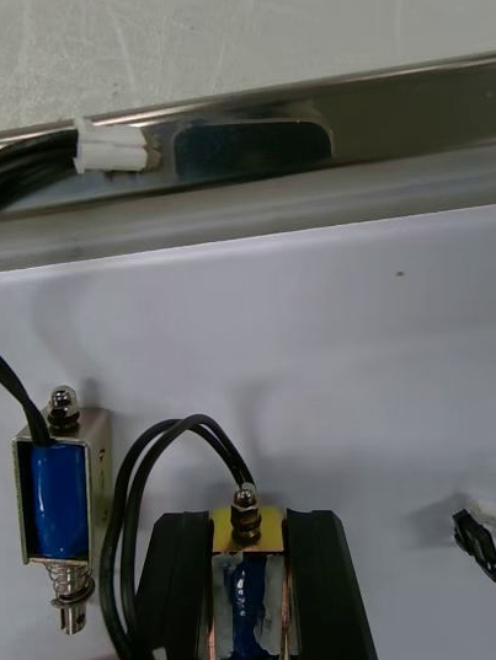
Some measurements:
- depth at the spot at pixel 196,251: 10 centimeters
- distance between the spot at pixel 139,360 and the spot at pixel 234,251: 3 centimeters
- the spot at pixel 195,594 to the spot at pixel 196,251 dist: 6 centimeters
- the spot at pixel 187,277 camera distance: 10 centimeters
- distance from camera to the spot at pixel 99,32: 9 centimeters
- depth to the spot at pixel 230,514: 10 centimeters
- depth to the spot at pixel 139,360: 11 centimeters
